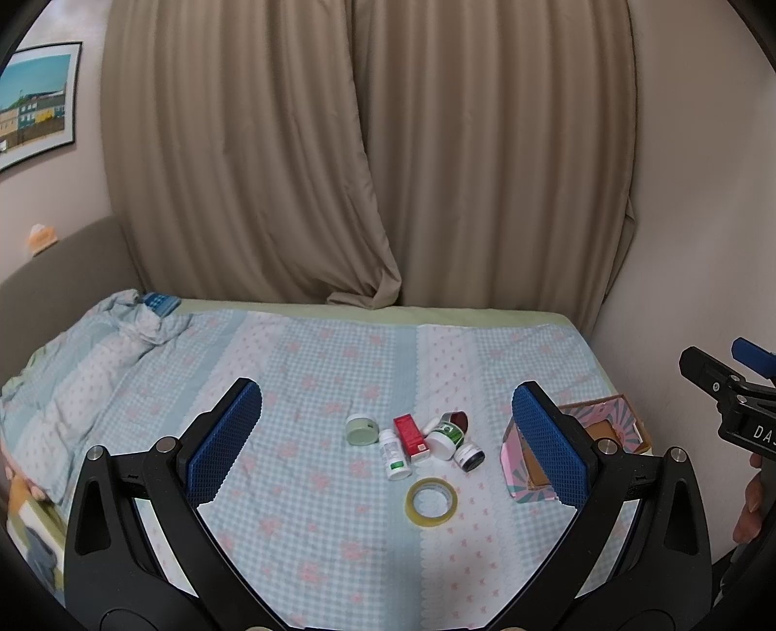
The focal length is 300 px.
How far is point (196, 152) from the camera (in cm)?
77.9
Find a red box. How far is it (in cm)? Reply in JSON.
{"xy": [411, 438], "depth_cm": 61.5}
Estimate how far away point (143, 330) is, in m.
0.85
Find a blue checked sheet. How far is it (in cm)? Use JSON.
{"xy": [310, 368], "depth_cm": 87.4}
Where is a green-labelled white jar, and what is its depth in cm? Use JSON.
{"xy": [445, 438], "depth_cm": 58.8}
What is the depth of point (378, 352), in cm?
94.8
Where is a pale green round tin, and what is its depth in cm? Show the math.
Location: (361, 430)
Edge pixels: (344, 428), (378, 434)
Apparent span = √((378 - 344)² + (434 - 428)²) = 35 px
Actual span ≈ 7.9 cm
Distance from the camera = focal length × actual span / apparent span = 300 × 7.9 / 35 = 67.7 cm
